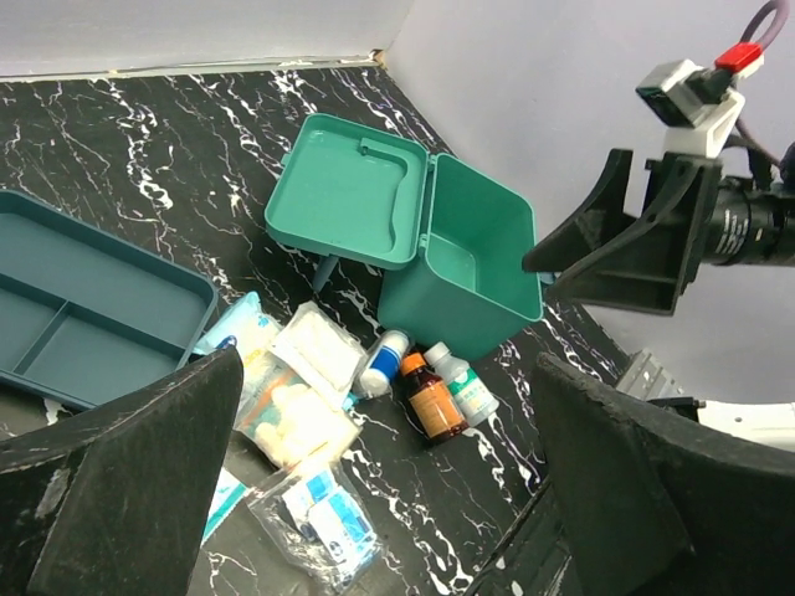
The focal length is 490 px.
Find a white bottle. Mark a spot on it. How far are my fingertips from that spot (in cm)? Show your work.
Where the fingertips would meet: at (382, 363), depth ≈ 14.9 cm
White bottle: at (476, 402), depth ≈ 54.2 cm
Ahead = object depth - fingertip depth = 54.2 - 14.9 = 39.3 cm
Right of the fingertips ≈ 10.0 cm
Down from the fingertips ≈ 9.4 cm
Straight-line distance = sqrt(ahead^2 + right^2 + down^2) = sqrt(39.3^2 + 10.0^2 + 9.4^2) = 41.6 cm
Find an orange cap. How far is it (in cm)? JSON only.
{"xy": [413, 360], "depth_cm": 53.9}
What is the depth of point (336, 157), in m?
0.59
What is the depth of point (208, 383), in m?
0.12
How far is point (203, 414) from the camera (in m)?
0.12
